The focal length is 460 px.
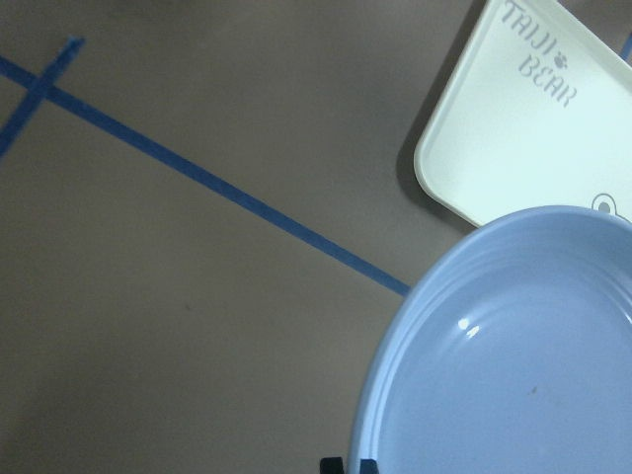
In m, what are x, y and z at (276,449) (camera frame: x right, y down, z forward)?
(-0.027, 0.146, 0.319)

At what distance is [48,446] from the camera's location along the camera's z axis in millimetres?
272

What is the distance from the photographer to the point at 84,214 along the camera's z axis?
28.3 cm

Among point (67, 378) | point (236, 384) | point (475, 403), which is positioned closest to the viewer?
point (475, 403)

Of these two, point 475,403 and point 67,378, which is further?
point 67,378

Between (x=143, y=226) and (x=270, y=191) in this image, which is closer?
(x=143, y=226)

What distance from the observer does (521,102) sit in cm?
39.5

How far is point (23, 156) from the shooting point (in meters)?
0.274

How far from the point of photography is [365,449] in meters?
0.158

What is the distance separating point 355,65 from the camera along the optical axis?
0.349 metres

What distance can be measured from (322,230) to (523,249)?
0.543 ft

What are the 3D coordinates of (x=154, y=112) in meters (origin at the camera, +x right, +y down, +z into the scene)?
(-0.106, -0.083, 0.300)

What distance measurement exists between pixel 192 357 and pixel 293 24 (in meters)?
0.246

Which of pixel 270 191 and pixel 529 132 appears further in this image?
pixel 529 132

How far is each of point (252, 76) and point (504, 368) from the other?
0.247 metres

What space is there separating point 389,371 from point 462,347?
0.121 feet

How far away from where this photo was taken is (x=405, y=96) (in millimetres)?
362

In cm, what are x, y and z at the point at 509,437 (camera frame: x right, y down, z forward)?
(7.8, 8.0, 18.5)

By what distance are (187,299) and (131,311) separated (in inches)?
1.35

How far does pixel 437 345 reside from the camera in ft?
0.604

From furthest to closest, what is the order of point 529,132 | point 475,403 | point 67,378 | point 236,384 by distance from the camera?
point 529,132 > point 236,384 > point 67,378 > point 475,403

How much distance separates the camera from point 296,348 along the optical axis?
32.5 centimetres

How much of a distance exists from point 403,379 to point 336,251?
167mm
